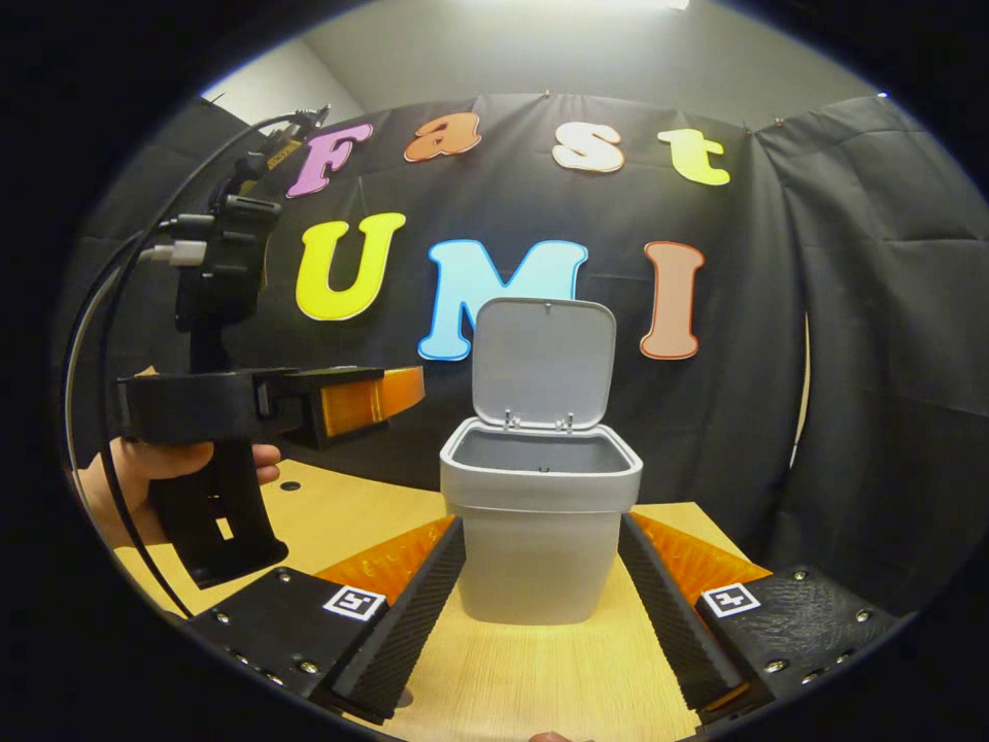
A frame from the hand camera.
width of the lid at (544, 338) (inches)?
7.6 inches.

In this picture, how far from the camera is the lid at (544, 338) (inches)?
17.3 inches.

